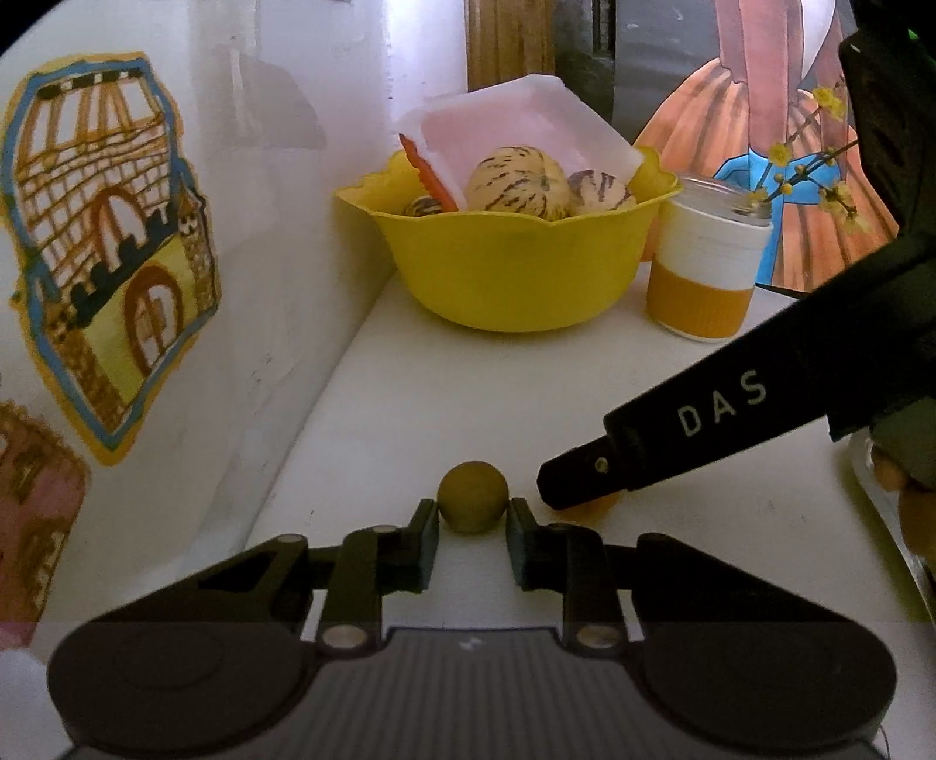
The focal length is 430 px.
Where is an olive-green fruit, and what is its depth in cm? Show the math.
Position in the image: (472, 496)
Opposite edges: (472, 460), (472, 535)
Span in pixels = 535 − 460 = 75 px
Physical span ≈ 2.8 cm
Distance from the camera = focal length × physical span / span in pixels = 430 × 2.8 / 75 = 16.1 cm
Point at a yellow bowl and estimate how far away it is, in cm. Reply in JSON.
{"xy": [509, 269], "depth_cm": 21.3}
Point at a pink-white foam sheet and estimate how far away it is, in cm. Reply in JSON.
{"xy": [527, 126], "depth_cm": 23.5}
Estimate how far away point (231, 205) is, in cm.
13.3
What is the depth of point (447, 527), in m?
0.169
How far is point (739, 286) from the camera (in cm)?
24.3
